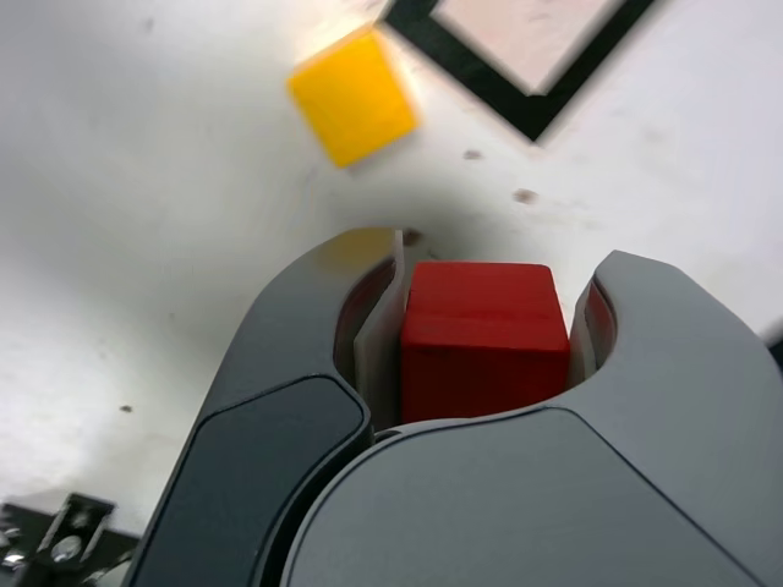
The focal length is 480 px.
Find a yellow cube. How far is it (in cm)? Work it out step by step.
Pixel: (349, 94)
Edges: (327, 49), (382, 147)
Size in the image = sqrt((382 - 327)**2 + (147 - 49)**2) = 112 px
Actual size ~ 4.1 cm
Depth = focal length * actual size / size in the image = 480 * 4.1 / 112 = 17.6 cm
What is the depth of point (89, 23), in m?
0.19
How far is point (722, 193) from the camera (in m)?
0.25
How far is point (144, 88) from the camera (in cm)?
20.8
